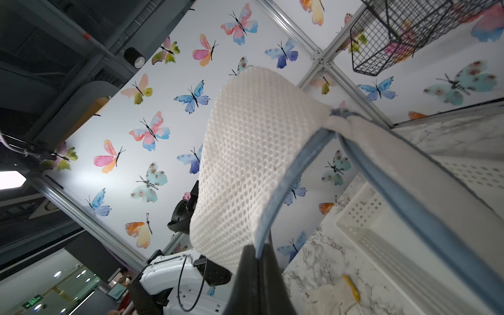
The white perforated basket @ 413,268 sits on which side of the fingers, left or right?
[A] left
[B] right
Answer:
B
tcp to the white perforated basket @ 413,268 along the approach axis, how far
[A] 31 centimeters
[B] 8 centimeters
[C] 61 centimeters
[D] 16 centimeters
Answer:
D
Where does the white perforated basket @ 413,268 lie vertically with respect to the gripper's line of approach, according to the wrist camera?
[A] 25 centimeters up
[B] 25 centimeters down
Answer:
B
